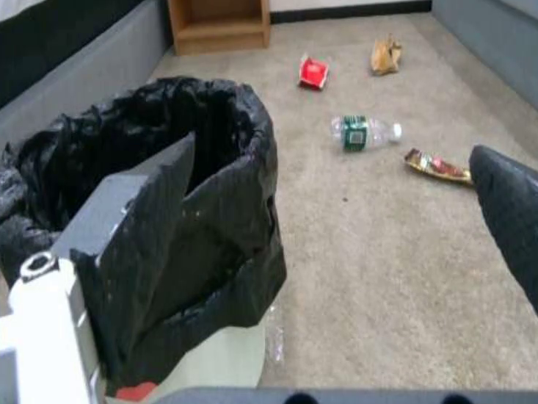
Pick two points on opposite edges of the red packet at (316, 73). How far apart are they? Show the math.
True size ≈ 9.2 cm
Edge pixels: (299, 70), (326, 76)
Size in pixels = √((326 − 299)² + (76 − 70)²) = 28 px
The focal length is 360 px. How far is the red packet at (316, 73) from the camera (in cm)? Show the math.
Distance from the camera = focal length × true size / size in pixels = 360 × 9.2 / 28 = 118.3 cm
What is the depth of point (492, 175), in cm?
12.2
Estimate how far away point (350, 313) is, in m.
0.545
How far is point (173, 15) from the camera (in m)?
1.466
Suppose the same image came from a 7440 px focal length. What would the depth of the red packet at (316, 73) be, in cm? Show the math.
Distance from the camera = focal length × true size / size in pixels = 7440 × 9.2 / 28 = 2444.6 cm
